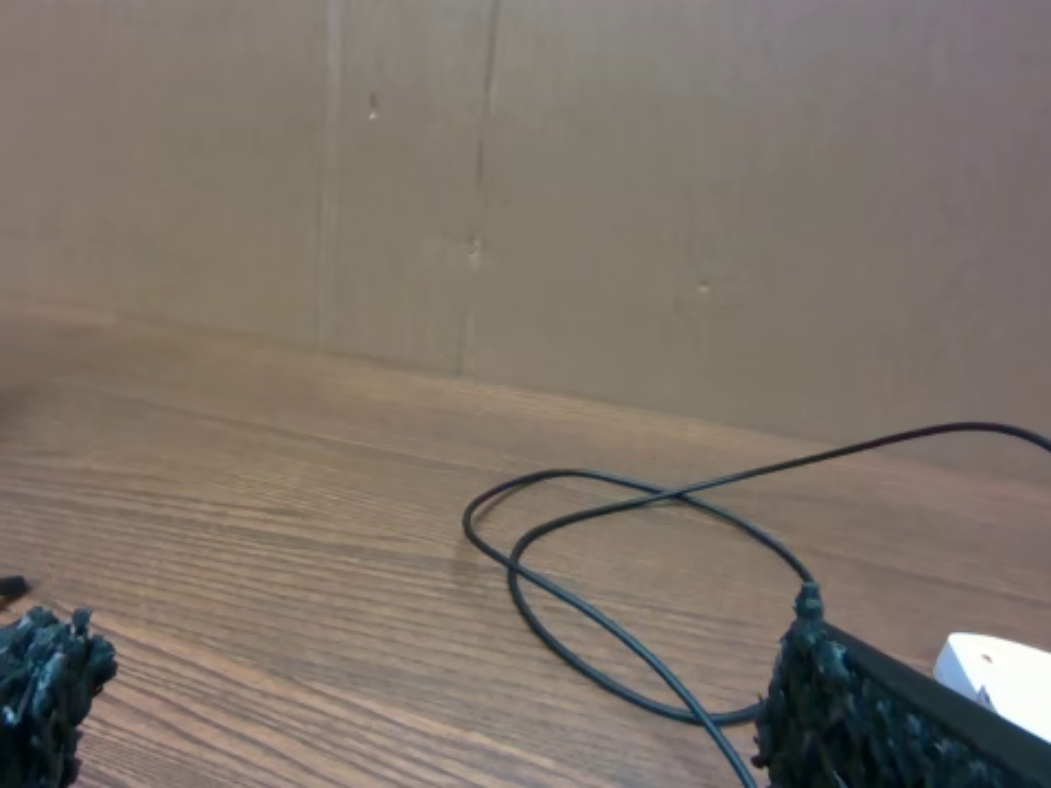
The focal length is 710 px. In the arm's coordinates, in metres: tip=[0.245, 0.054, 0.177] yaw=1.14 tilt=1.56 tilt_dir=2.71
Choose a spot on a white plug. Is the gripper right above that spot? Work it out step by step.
White plug: at (1003, 675)
Going straight down, the gripper lands: below the picture
Error right in the picture ≈ 0.271 m
Error up in the picture ≈ 0.167 m
Picture right, in the arm's axes = (cos(yaw), sin(yaw)) = (cos(1.14), sin(1.14)) = (0.418, 0.909)
Picture up, in the arm's axes = (-sin(yaw), cos(yaw)) = (-0.909, 0.418)
Move = error right × picture right + error up × picture up = 0.271 × (0.418, 0.909) + 0.167 × (-0.909, 0.418) = (-0.039, 0.316) m
Goal = tip + move = (0.245, 0.054) + (-0.039, 0.316) = (0.206, 0.370) m
Length of the move = √((-0.039)² + 0.316²) = 0.318 m
Lined up (within 0.02 m)? 0.318 ≥ 0.02, so no
